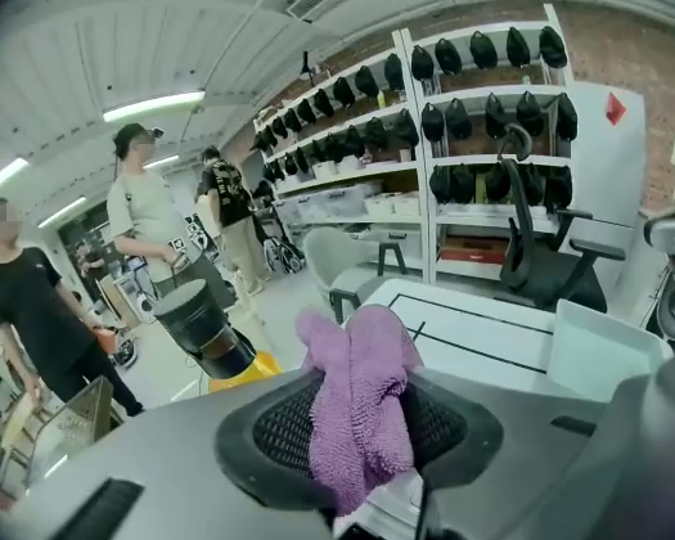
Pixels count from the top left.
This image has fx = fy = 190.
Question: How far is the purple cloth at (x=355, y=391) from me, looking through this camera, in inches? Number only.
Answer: 2.8

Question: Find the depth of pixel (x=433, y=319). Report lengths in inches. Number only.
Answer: 11.8

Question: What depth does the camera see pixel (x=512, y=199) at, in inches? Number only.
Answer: 41.1

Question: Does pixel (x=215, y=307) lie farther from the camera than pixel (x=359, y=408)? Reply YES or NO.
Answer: YES

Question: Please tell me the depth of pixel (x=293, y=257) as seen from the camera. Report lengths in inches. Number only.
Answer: 98.8

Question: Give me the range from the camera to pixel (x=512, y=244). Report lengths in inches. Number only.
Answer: 32.4

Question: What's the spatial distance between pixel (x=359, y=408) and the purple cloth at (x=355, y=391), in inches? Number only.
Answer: 0.3

